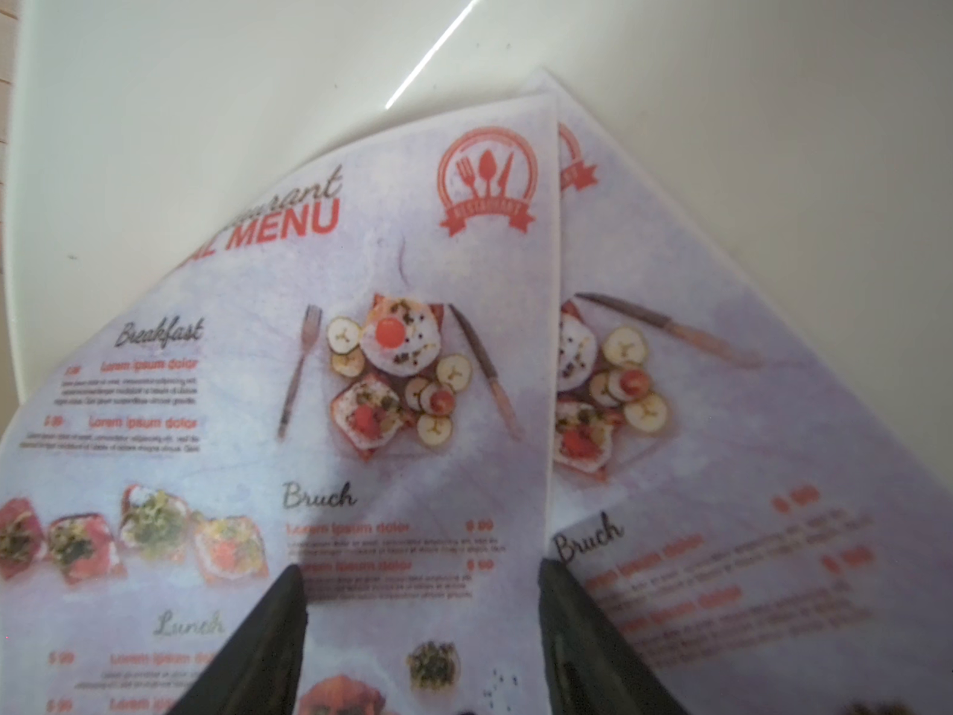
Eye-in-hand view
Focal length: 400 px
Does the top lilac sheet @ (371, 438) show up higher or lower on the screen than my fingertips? higher
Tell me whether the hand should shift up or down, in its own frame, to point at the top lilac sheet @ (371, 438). up
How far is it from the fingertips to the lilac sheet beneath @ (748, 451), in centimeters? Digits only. 6.7
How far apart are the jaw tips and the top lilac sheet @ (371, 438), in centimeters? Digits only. 3.8
